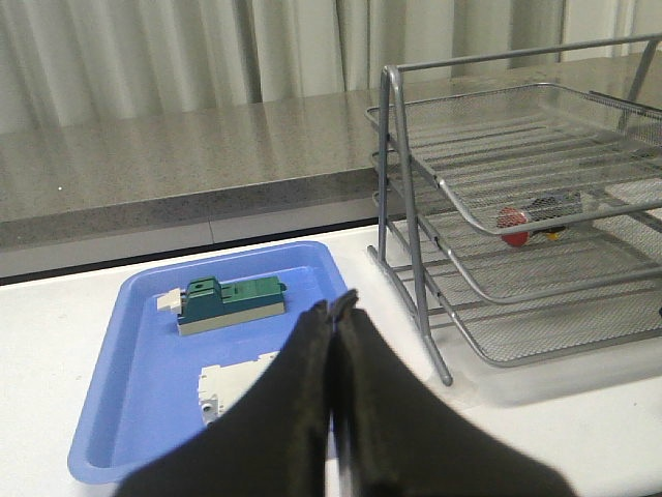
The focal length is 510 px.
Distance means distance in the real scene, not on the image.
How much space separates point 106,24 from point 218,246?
0.651 meters

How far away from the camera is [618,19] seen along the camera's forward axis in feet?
4.202

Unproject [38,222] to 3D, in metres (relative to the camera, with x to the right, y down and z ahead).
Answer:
(-0.395, -0.004, 0.690)

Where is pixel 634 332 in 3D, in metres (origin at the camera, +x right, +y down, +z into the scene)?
(0.257, 0.091, 0.434)

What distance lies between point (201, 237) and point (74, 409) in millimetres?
312

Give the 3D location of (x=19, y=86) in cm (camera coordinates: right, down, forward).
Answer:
(-69.5, -30.9, 113.7)

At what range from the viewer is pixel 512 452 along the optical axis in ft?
0.207

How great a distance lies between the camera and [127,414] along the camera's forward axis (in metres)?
0.462

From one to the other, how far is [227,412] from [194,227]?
2.256 feet

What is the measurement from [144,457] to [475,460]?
16.77 inches

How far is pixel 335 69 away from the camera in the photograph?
1.227m

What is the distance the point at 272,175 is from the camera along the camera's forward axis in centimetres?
74.8

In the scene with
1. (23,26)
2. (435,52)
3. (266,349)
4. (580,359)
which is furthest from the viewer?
(435,52)

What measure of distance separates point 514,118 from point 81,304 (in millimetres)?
603

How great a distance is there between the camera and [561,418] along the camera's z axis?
1.365 feet

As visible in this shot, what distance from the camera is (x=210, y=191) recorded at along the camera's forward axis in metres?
0.715

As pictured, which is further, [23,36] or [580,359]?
[23,36]

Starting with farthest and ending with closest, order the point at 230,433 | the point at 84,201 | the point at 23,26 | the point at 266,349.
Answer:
the point at 23,26 > the point at 84,201 > the point at 266,349 > the point at 230,433

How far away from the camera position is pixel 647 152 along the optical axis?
0.498 metres

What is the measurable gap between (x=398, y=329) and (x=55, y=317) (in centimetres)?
42.1

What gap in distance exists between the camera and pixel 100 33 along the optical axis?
1.109 m

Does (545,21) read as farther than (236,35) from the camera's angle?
Yes

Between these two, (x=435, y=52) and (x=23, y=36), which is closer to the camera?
(x=23, y=36)
